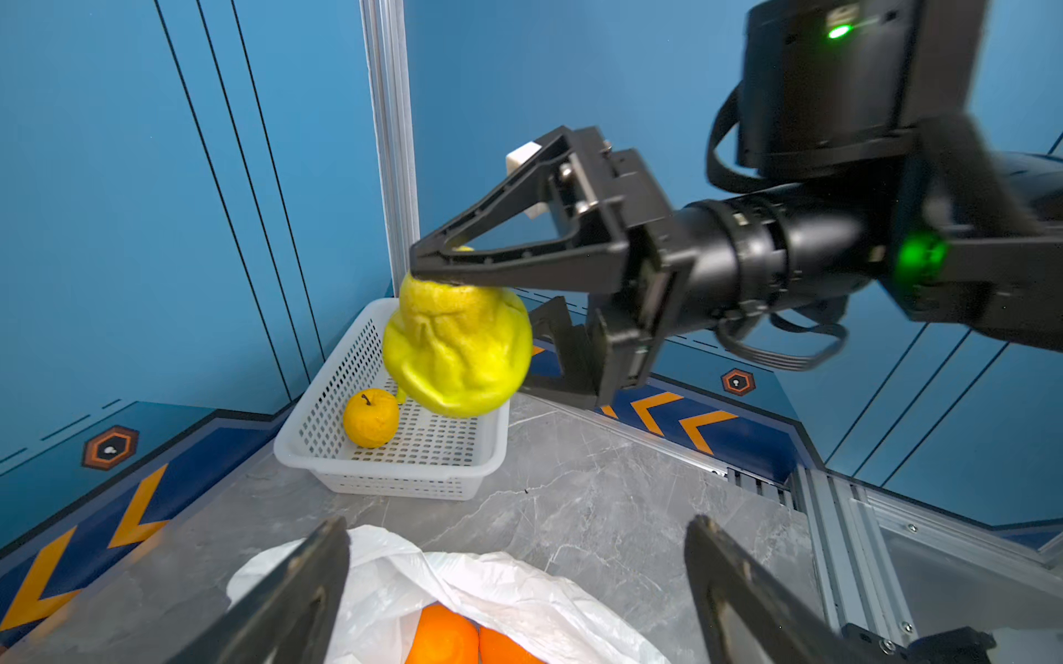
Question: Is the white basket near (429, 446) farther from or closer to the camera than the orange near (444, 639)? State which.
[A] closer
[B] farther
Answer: [B] farther

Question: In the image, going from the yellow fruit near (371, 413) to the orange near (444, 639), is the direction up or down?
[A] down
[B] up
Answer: [A] down

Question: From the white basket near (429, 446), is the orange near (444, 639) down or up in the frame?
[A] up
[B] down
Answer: [B] down

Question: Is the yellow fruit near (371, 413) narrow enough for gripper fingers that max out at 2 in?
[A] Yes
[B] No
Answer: [B] No

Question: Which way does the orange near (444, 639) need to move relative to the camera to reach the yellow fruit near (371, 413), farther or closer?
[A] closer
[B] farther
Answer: [B] farther

